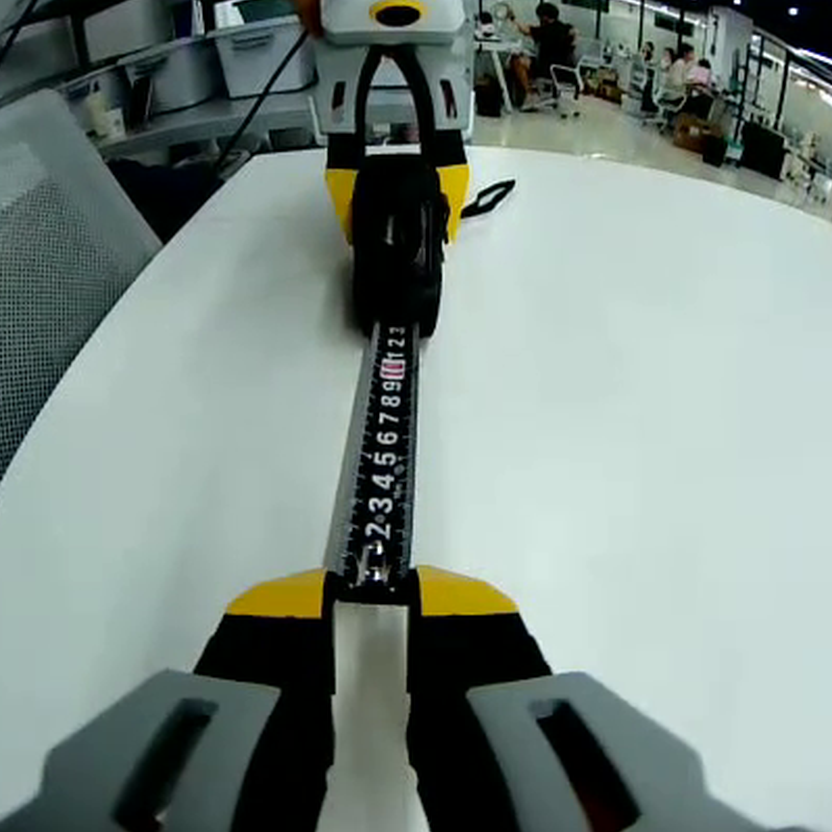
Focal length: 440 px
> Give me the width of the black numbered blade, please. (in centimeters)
2.1 cm.
